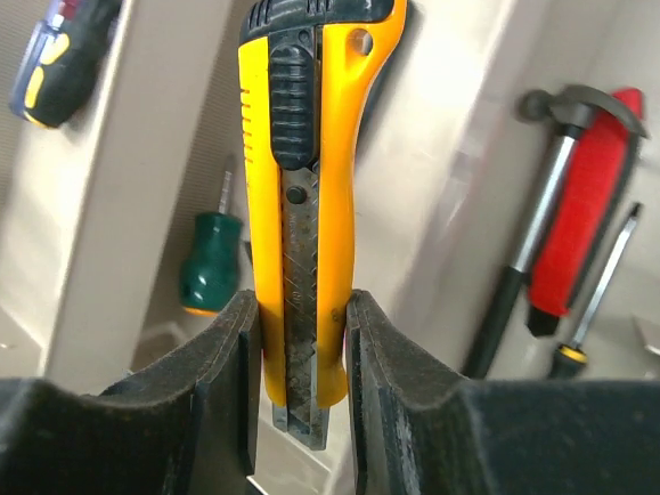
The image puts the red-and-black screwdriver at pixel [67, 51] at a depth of 21.7 cm.
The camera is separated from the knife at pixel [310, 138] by 10.3 cm.
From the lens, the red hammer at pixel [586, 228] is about 27.3 cm away.
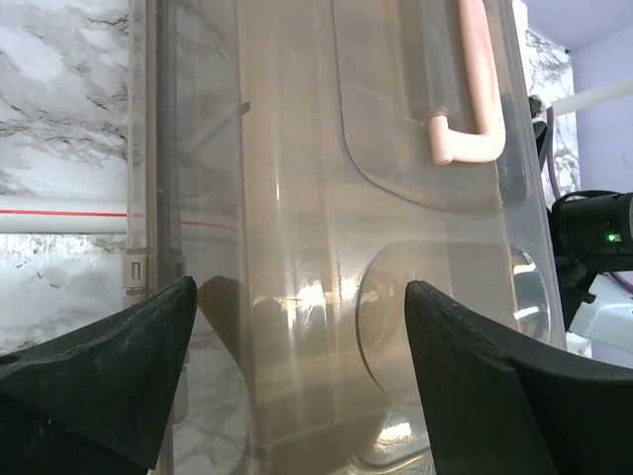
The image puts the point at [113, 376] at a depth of 8.7 cm.
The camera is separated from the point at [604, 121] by 80.2 cm.
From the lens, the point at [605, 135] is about 80.2 cm away.
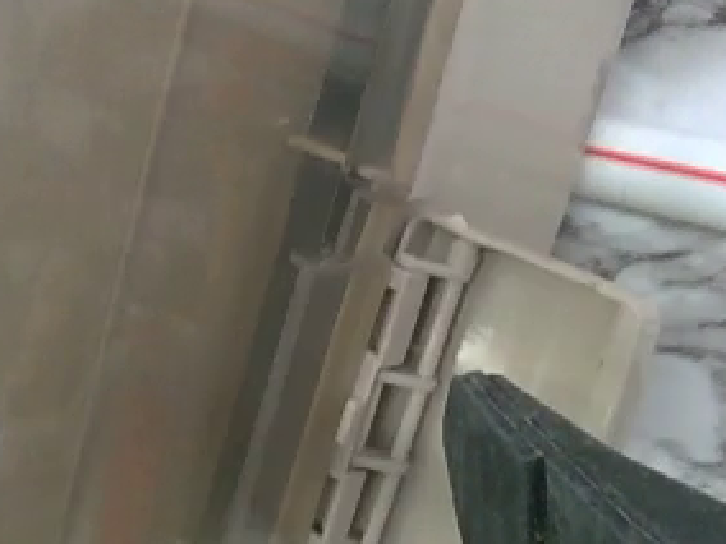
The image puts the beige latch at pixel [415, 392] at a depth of 21.3 cm.
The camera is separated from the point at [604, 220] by 31.7 cm.
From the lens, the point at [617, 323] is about 19.2 cm away.
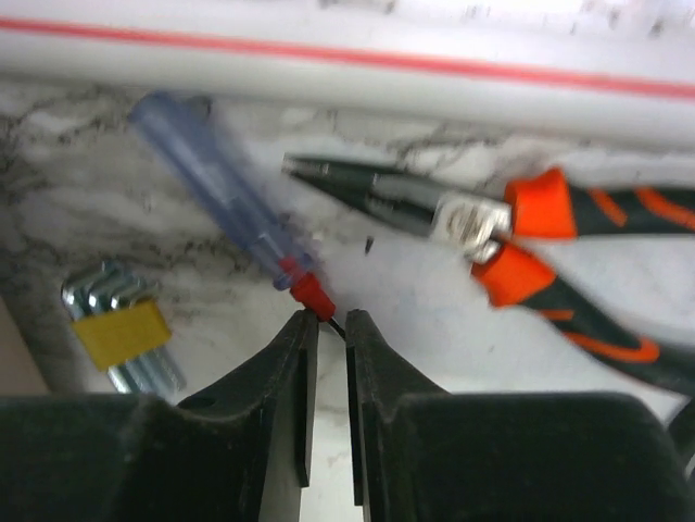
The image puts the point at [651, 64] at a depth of 9.6 cm.
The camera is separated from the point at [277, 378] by 8.5 cm.
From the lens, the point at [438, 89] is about 10.3 cm away.
